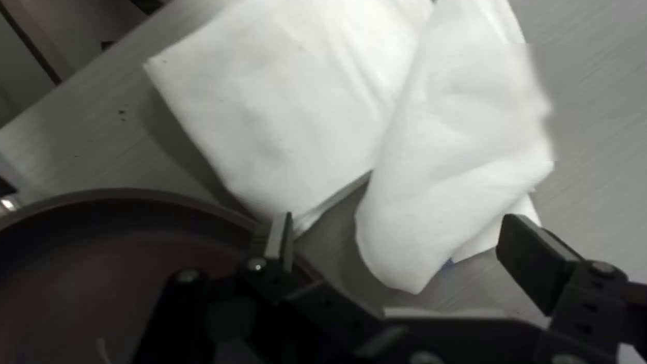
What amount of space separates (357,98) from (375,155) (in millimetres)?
43

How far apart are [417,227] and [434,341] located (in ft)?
0.569

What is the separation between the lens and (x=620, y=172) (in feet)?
0.948

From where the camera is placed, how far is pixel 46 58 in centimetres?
119.0

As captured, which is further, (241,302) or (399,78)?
(399,78)

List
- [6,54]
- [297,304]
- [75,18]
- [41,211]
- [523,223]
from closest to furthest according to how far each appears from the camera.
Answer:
[297,304] → [523,223] → [41,211] → [6,54] → [75,18]

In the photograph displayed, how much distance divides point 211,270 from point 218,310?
187mm

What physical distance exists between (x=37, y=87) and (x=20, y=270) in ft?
3.202

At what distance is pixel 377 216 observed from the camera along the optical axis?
0.263 meters

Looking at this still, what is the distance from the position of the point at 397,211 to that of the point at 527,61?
0.153m

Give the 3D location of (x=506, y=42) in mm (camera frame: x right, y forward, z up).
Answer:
(127, 264, 97)

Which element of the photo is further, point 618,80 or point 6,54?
point 6,54

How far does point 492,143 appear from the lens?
26.0cm

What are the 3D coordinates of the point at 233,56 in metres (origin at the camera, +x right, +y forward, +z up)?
(-0.062, 0.261, 0.086)

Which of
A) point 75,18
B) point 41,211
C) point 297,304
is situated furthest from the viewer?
point 75,18

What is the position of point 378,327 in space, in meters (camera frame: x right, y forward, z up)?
(0.012, 0.084, -0.032)

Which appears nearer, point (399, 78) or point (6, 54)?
point (399, 78)

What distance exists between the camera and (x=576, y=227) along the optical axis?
29.1cm

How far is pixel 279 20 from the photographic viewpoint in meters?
0.264

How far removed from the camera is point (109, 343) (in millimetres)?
289

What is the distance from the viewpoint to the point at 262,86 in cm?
26.5

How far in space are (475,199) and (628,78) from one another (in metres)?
0.159

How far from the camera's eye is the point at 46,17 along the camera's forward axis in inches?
46.93
